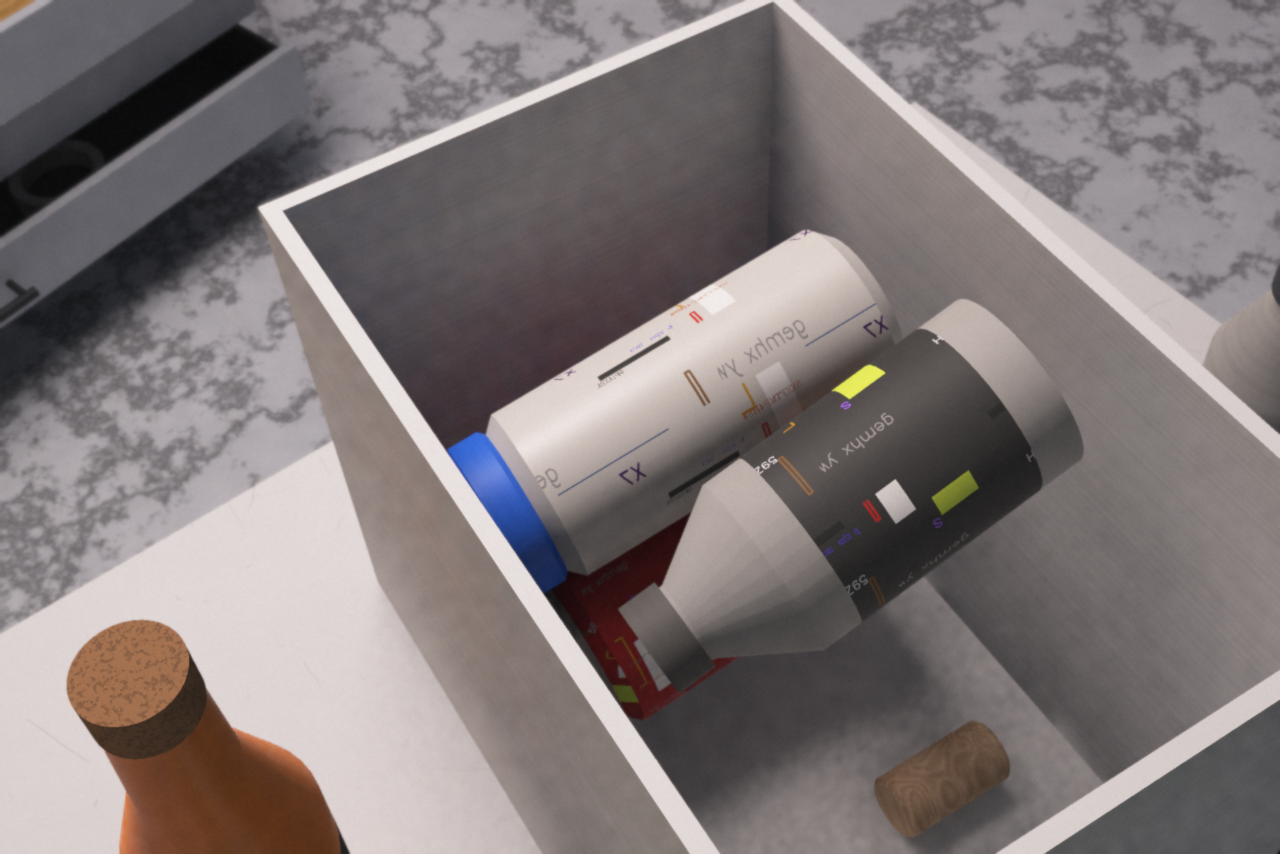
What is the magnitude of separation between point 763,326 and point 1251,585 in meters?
0.166

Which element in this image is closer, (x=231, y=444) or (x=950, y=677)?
(x=950, y=677)

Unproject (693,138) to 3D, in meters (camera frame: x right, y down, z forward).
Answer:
(0.020, -0.106, 0.589)

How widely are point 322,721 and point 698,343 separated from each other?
0.799 feet

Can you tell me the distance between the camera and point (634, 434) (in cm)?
50.2

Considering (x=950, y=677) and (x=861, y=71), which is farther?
(x=950, y=677)

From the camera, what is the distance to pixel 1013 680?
0.635 m

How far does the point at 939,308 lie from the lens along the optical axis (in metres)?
0.556

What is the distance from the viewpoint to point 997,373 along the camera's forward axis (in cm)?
44.1

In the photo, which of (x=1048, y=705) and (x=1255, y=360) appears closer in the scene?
(x=1255, y=360)

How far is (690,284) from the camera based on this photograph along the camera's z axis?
648 mm

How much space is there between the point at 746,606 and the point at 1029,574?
0.598ft

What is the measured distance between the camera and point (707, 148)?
597 millimetres

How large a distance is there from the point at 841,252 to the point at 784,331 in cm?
3.4

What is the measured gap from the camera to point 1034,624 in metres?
0.599

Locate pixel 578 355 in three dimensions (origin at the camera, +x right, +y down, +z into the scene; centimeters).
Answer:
(-2.5, -2.9, 64.0)

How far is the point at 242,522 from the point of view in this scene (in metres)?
0.704
